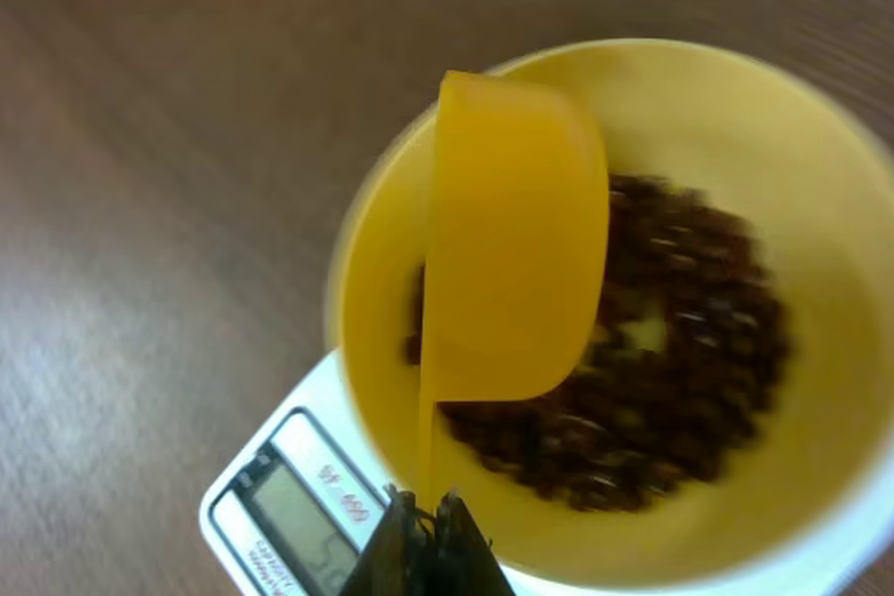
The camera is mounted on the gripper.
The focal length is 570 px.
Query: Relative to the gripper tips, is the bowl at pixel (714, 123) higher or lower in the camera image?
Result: Higher
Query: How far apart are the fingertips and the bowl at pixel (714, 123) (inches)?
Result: 4.3 inches
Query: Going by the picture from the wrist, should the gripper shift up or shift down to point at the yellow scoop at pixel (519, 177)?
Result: Up
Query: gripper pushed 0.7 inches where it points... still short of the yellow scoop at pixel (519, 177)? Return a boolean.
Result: True
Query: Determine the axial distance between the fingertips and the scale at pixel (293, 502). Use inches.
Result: 3.0 inches
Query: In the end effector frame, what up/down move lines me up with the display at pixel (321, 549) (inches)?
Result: Down by 3.0 inches
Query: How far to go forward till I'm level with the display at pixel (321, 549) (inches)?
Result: 2.6 inches
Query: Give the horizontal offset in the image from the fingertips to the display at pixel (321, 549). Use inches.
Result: Left by 1.5 inches
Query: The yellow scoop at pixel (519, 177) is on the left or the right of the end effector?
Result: Right
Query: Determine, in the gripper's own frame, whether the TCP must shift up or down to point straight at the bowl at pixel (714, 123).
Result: Up
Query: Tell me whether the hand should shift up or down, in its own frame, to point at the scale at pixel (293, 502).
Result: Down
